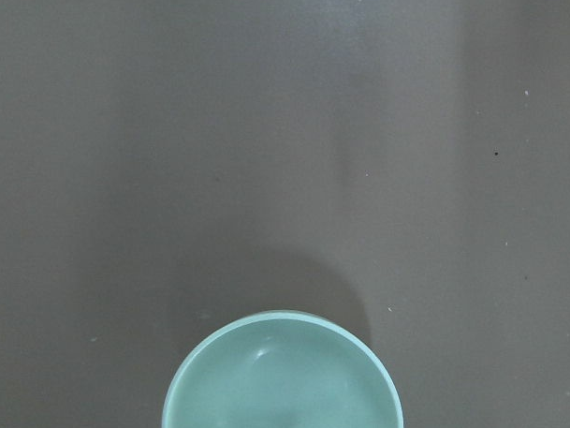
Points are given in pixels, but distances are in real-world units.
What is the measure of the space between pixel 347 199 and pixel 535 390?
183 millimetres

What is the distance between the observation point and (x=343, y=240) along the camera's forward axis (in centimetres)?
28.8

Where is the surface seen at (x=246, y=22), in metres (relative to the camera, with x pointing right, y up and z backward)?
(-0.025, 0.124, -0.279)

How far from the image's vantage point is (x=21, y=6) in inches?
11.11

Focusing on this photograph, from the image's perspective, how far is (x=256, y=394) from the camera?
0.955ft

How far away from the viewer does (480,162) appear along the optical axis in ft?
0.923

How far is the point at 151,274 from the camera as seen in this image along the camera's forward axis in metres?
0.293

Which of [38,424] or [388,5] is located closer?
[388,5]

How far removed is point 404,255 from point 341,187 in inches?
2.44

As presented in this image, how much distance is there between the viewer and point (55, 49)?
28.4 cm

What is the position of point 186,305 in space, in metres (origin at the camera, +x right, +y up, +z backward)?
(-0.066, -0.062, -0.294)

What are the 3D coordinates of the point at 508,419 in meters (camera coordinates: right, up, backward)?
(0.153, -0.140, -0.294)

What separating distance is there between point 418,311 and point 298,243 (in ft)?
0.306

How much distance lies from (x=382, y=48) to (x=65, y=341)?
28.8 centimetres

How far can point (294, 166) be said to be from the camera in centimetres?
28.5

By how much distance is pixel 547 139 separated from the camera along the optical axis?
27.9 centimetres

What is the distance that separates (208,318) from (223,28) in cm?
19.2

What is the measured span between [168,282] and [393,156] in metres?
0.171

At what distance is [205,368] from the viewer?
0.259m
